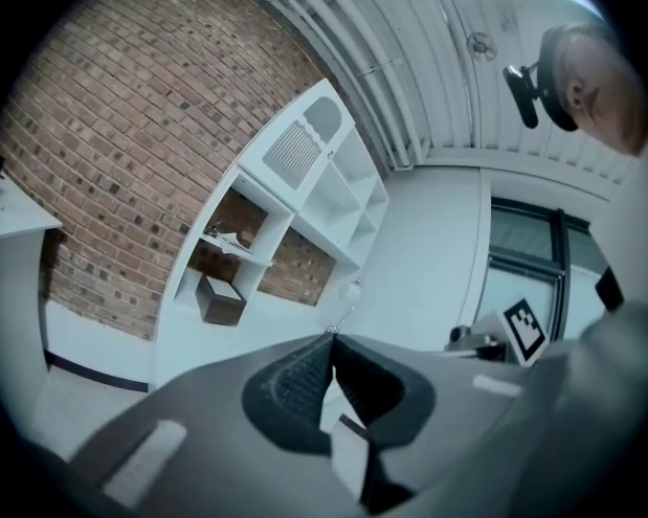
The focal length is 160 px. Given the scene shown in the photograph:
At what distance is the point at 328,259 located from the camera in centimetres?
130.6

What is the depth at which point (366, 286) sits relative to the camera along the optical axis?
1.28 meters

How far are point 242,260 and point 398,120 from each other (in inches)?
70.21

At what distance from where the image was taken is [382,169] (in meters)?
1.57

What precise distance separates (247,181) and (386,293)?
1.16 m

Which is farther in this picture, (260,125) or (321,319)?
(321,319)

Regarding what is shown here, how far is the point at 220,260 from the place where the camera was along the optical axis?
0.74 meters

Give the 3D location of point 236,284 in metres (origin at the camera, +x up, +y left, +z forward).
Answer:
(-0.122, 0.423, 0.702)

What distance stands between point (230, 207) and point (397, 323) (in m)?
1.29

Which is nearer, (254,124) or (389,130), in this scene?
(254,124)

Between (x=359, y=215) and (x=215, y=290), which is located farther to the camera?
(x=359, y=215)

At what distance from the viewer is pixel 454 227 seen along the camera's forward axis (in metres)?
1.08

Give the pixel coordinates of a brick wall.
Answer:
[127, 144]

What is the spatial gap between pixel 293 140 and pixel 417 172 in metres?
1.58

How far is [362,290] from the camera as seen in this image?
1279 millimetres

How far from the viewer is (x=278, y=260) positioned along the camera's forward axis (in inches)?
39.11

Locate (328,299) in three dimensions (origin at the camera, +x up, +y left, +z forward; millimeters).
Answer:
(-321, -32, 1211)

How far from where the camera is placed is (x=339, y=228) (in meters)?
1.00
